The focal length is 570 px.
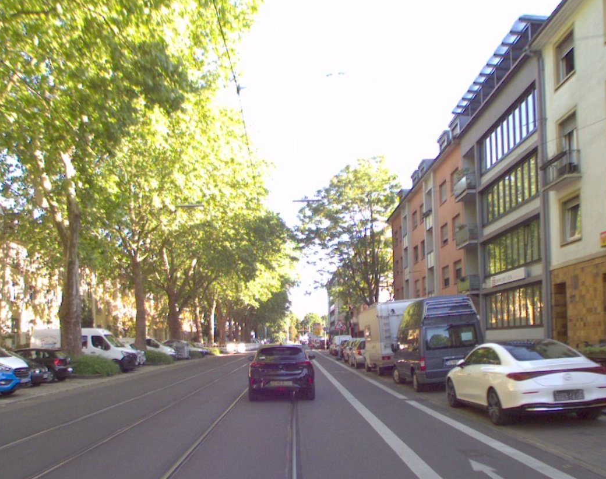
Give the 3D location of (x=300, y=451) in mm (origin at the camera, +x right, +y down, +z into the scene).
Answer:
(-48, 2786, 7218)

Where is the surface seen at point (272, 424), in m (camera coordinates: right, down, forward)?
(-0.56, 3.25, 9.67)

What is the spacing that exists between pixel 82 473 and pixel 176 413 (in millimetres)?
5253

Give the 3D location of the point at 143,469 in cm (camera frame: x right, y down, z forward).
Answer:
(-193, 272, 637)

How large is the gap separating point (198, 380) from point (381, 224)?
140 feet

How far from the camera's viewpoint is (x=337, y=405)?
40.8 feet

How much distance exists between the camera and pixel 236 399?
14.2m

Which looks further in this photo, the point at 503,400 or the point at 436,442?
the point at 503,400

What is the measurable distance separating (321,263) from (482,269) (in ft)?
112

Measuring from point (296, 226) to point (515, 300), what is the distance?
1381 inches

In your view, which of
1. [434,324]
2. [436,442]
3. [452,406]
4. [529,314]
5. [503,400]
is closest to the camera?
[436,442]

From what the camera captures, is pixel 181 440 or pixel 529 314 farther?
pixel 529 314

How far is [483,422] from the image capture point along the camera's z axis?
9.90m

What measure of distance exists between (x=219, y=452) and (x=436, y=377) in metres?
9.67

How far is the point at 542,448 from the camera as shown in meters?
7.36

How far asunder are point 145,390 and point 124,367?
11795 millimetres

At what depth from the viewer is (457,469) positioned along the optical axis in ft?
20.5

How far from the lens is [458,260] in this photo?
122 feet

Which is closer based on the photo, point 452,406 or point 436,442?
point 436,442

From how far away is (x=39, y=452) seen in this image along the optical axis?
7662mm

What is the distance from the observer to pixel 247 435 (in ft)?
28.1

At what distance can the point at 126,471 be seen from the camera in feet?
20.7

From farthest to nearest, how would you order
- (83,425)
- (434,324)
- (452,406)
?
(434,324) → (452,406) → (83,425)
